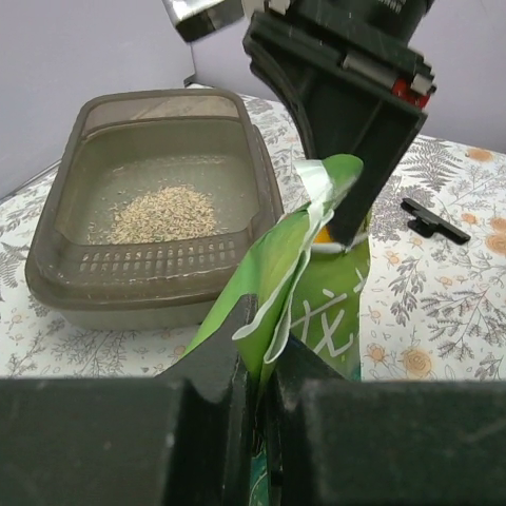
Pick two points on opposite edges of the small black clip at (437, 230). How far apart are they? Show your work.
Real size: about 8.9 cm
Endpoints: (401, 208), (458, 244)
Size in the image = sqrt((458 - 401)^2 + (244 - 208)^2) = 67 px
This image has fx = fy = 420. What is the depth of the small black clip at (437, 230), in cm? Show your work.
Depth = focal length * real size / size in the image = 420 * 8.9 / 67 = 55.8 cm
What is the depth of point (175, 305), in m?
0.374
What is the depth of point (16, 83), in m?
0.591
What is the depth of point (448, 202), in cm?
57.2
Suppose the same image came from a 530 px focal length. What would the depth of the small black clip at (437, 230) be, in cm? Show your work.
Depth = focal length * real size / size in the image = 530 * 8.9 / 67 = 70.4 cm
